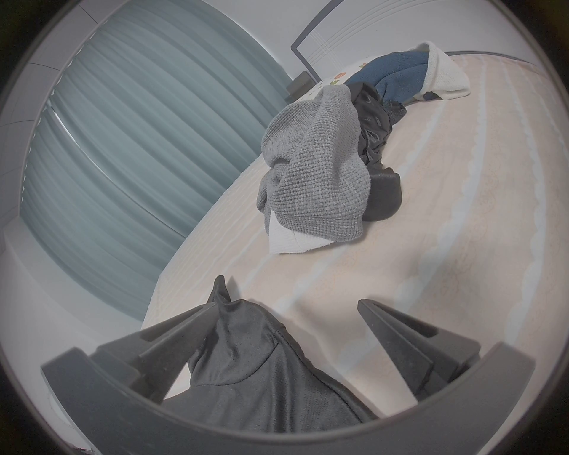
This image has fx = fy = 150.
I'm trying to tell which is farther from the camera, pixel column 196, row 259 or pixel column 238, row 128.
It would be pixel column 238, row 128.
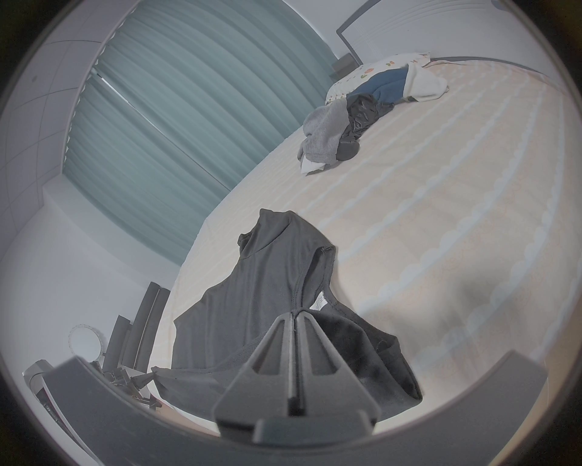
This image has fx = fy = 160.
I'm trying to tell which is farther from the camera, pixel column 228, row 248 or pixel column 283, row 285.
It would be pixel column 228, row 248.
